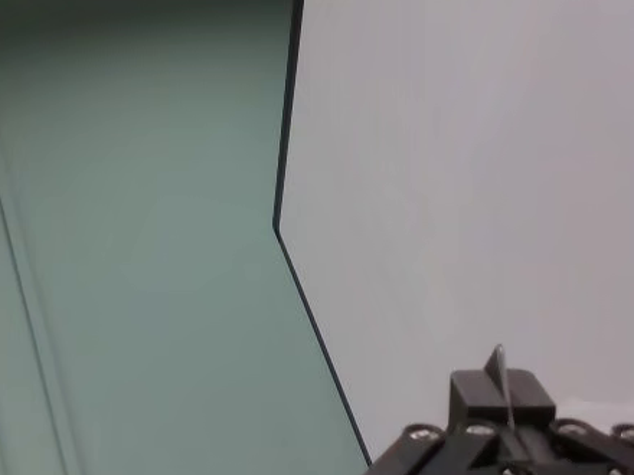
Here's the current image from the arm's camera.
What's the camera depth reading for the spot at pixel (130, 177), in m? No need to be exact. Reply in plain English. I'd estimate 1.7 metres.
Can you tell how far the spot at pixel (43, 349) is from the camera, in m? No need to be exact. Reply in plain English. Estimated at 1.5 metres.
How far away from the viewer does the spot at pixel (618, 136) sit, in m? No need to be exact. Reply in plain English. Looks like 0.3 metres.
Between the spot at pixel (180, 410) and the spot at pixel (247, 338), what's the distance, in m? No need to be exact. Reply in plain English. They're about 0.2 metres apart.
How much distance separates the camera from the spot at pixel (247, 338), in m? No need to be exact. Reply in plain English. Close to 1.6 metres.
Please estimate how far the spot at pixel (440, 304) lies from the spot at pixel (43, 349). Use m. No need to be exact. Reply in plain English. Around 1.1 metres.
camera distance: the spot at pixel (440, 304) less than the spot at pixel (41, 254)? yes
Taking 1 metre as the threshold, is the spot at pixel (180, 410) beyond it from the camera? yes
